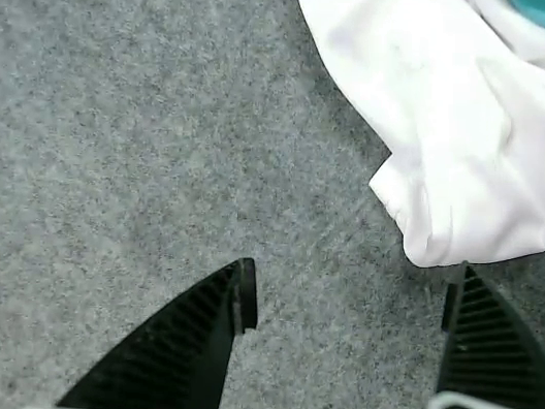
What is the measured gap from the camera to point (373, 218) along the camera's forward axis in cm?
21.0

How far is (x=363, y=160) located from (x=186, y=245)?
0.293ft

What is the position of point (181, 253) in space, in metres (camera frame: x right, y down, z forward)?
(-0.042, 0.023, 0.217)

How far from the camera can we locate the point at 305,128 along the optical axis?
0.690ft

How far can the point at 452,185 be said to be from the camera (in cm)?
17.2

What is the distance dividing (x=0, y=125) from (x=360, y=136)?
0.166 metres

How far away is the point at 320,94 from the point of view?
20.9cm

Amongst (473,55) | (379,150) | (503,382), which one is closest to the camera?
(503,382)

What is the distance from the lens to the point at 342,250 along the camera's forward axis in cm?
21.1

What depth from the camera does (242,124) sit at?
212mm

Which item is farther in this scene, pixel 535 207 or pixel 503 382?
pixel 535 207

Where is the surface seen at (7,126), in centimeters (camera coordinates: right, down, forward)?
(-12.3, -3.6, 22.0)

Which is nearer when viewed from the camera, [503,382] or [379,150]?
[503,382]

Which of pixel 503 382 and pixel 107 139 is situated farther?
pixel 107 139

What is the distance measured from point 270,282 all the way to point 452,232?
0.271 ft

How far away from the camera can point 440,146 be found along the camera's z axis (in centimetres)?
17.3

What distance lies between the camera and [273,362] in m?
0.216

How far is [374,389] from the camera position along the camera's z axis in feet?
0.700

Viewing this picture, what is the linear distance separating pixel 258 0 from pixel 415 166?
0.334 feet

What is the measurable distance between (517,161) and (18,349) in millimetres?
231

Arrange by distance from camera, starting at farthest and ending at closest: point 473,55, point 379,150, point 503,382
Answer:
point 379,150, point 473,55, point 503,382

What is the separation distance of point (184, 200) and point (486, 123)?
13.0 cm

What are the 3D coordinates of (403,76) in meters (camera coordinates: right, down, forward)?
(0.050, -0.049, 0.181)
